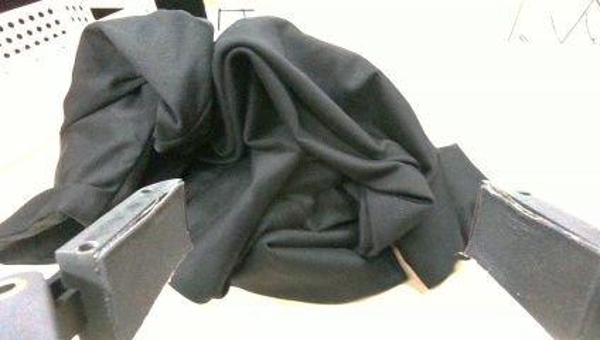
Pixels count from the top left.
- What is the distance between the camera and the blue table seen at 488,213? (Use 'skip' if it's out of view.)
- skip
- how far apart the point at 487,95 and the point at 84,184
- ~34.8 cm
